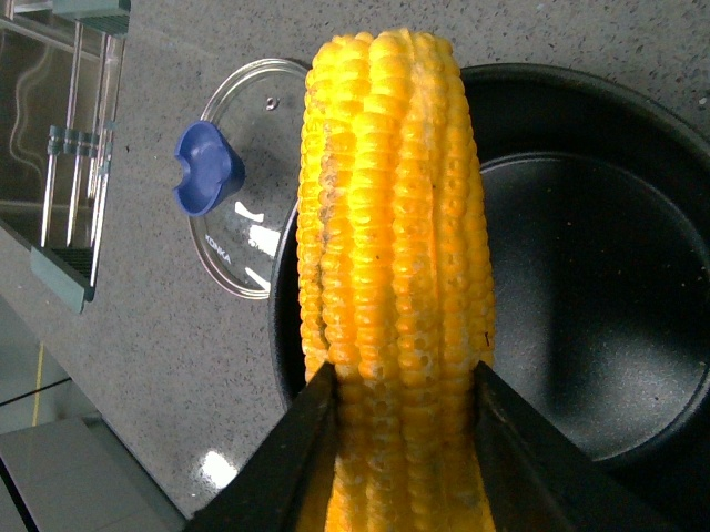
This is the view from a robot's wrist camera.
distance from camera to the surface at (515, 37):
210 mm
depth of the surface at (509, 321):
213 mm
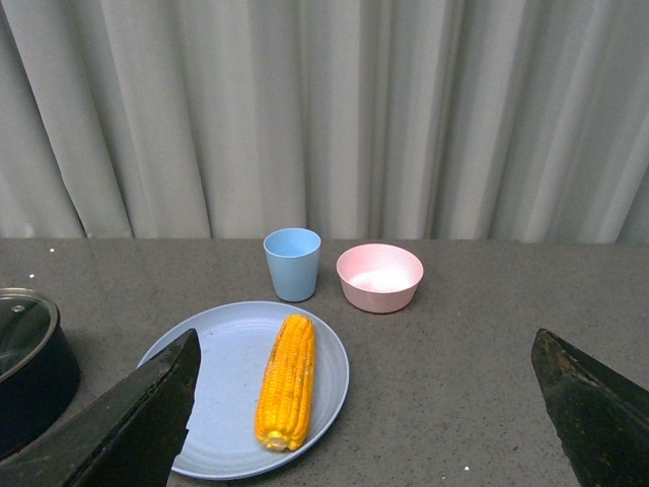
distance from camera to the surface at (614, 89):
601 mm
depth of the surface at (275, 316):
511 mm
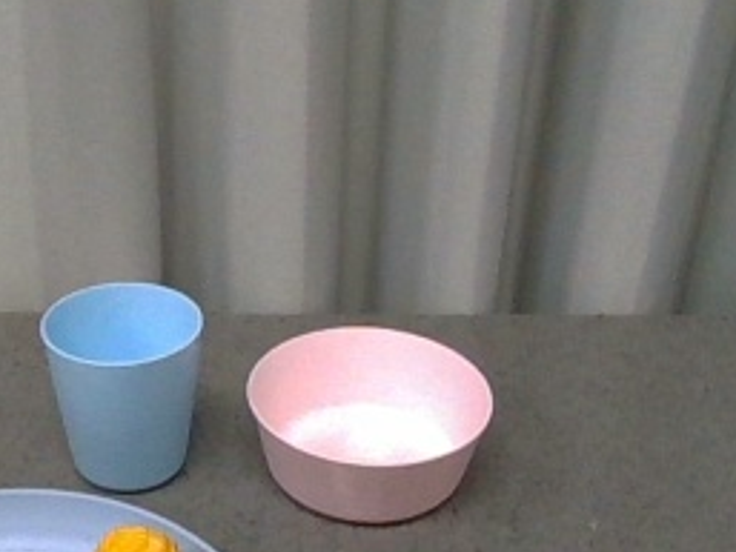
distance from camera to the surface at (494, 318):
736 mm
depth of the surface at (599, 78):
701 mm
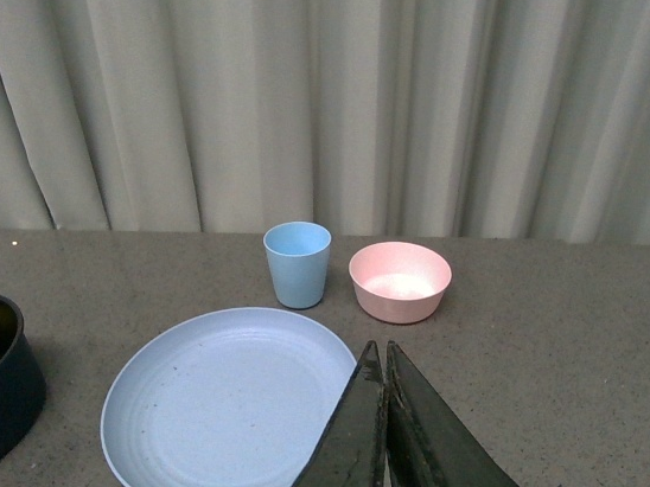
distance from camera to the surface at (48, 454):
394 mm
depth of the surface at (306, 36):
592 mm
